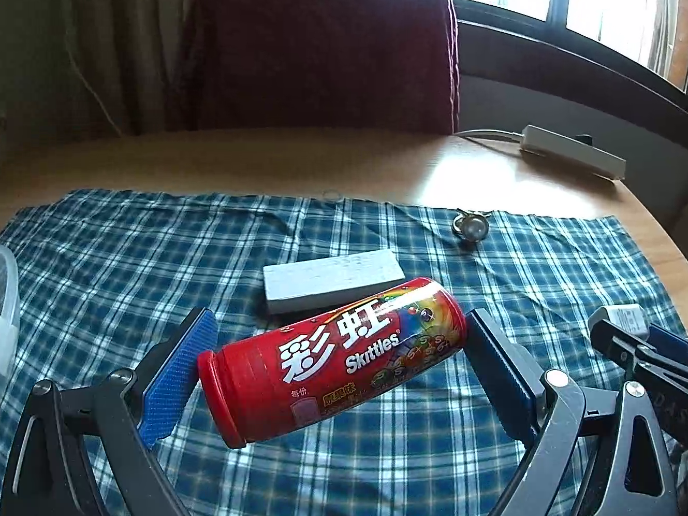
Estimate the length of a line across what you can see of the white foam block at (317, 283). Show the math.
Real size: about 9.0 cm
Edges: (265, 291), (402, 271)
Apparent size = sqrt((402 - 265)^2 + (291 - 271)^2) = 138 px
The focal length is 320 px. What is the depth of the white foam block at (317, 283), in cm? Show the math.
Depth = focal length * real size / apparent size = 320 * 9.0 / 138 = 20.9 cm
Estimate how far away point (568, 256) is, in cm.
24.0
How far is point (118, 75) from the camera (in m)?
0.529
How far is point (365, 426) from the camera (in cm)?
13.9
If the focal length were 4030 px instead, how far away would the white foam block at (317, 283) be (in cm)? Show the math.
Depth = focal length * real size / apparent size = 4030 * 9.0 / 138 = 262.8 cm
